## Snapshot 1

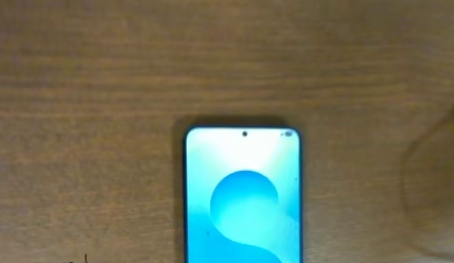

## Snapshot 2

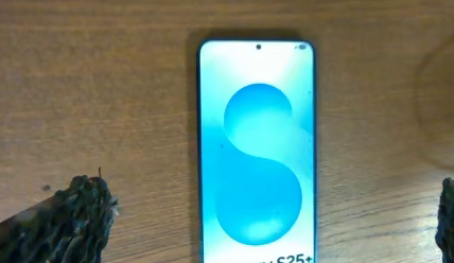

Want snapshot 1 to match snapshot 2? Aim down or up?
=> Down
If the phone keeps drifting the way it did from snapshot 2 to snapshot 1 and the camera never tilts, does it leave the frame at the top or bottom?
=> Bottom
